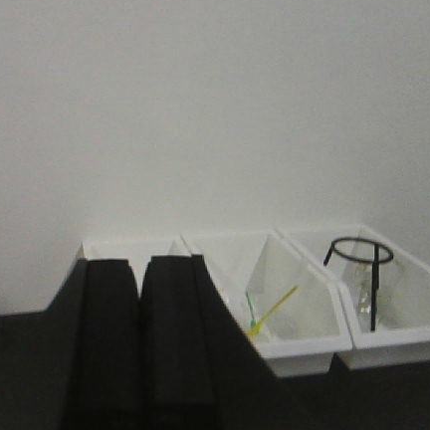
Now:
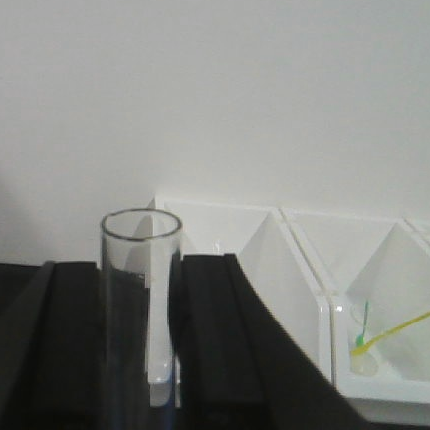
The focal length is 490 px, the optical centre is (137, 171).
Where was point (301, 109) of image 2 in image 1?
[182, 157]
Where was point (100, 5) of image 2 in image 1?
[16, 101]
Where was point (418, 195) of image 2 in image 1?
[280, 208]
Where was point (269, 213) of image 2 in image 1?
[173, 241]
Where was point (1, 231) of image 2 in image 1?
out of view
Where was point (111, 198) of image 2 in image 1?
[47, 249]
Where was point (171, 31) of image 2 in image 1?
[75, 113]
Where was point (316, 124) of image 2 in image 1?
[195, 167]
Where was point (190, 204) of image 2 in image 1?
[112, 243]
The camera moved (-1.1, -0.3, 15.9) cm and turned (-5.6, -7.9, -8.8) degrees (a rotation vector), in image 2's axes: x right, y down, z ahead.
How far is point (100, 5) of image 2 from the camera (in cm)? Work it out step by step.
In image 1: (16, 101)
Lens distortion: small
With the camera's turn undone = (16, 101) rotated by (5.6, 7.9, 8.8) degrees = (99, 41)
Shift in y = 41 − 5 = 36 px
Pixels from centre = 41 − 171 = -130 px
Depth = (focal length × move down − pixels from centre × move ahead) ÷ shift = (490 × (-0.3) − (-130) × 15.9) ÷ 36 = (-147 − (-2067)) ÷ 36 = 1920 ÷ 36 = 53.3 cm
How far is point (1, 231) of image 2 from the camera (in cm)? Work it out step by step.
In image 1: out of view, so can't triangulate
Estimated depth ≈ 64.1 cm
